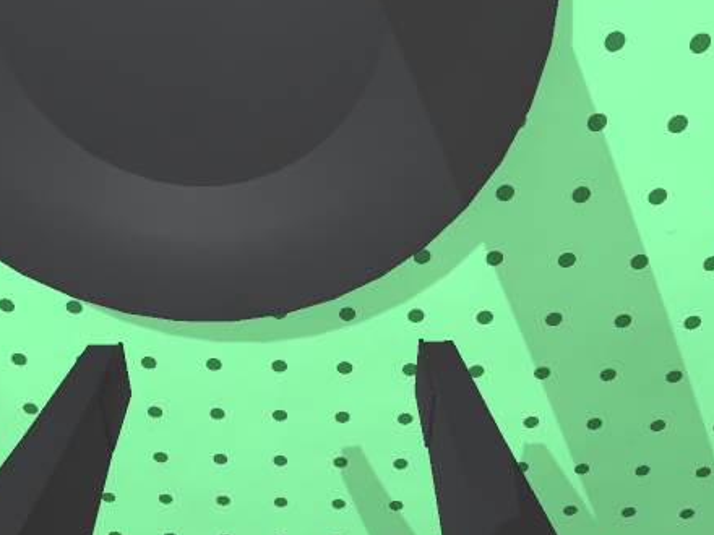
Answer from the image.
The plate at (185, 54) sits 25.0 cm from the camera.
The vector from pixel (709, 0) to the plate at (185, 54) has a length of 18.4 cm.
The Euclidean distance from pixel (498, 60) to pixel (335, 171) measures 7.2 cm.
